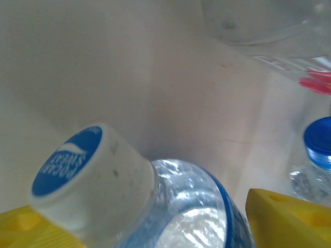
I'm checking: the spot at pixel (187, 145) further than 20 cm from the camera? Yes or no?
No
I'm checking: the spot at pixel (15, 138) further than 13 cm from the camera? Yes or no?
No
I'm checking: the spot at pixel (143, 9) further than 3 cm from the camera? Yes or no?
Yes
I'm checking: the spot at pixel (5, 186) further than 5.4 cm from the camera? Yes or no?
Yes
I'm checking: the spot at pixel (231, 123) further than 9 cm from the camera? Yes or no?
Yes
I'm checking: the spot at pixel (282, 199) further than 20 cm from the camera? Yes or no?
No
